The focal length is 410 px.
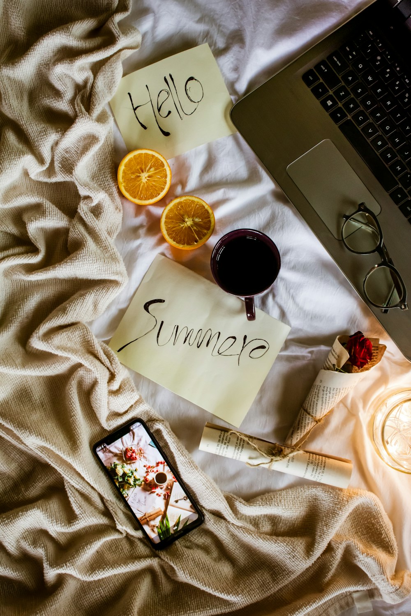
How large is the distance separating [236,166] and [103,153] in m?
0.25

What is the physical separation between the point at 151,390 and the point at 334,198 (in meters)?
0.48

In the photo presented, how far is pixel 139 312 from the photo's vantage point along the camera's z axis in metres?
0.78

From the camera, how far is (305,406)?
759 millimetres

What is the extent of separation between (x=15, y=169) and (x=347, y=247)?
59 centimetres

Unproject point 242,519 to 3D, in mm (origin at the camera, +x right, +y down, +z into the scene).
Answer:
(69, 392, 766)

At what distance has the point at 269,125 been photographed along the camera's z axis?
29.0 inches

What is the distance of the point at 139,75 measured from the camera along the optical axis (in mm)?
773

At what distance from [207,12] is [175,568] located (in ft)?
3.33

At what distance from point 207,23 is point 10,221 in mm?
521

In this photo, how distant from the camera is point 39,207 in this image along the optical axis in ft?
2.47

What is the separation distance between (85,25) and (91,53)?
66 millimetres

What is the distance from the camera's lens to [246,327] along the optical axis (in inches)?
30.6

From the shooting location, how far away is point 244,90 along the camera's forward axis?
78cm

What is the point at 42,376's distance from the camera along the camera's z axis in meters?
0.77

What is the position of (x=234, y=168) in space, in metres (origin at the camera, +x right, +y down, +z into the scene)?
(0.05, -0.26, 0.78)

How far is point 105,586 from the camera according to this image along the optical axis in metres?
0.74

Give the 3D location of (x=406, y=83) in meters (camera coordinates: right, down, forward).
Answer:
(0.34, -0.38, 0.70)
